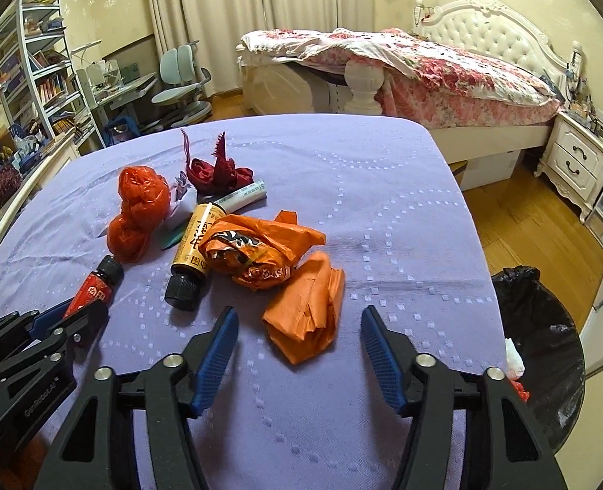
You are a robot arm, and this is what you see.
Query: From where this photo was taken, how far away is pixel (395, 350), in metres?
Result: It's 0.081 metres away.
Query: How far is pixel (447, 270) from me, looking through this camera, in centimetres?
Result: 13.7 centimetres.
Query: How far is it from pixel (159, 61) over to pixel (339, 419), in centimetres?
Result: Best guess: 304.6 centimetres.
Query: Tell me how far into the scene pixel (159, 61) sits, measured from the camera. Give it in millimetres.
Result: It's roughly 1814 millimetres from the lens.
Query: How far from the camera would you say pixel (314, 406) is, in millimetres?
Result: I'd say 99 millimetres.
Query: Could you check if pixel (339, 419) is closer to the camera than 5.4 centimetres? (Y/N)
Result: N.
